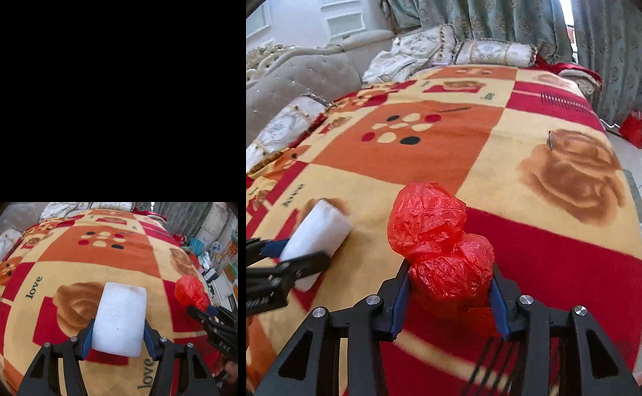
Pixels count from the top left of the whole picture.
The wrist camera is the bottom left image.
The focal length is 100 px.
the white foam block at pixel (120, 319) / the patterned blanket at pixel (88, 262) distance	6.1 in.
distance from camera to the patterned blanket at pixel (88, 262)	7.6 in.
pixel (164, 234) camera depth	16.2 in.
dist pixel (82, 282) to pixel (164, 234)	21.0 in.
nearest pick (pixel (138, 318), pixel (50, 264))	Pixel (138, 318).
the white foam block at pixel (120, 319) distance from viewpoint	4.0 in.
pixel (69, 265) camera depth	7.1 in.
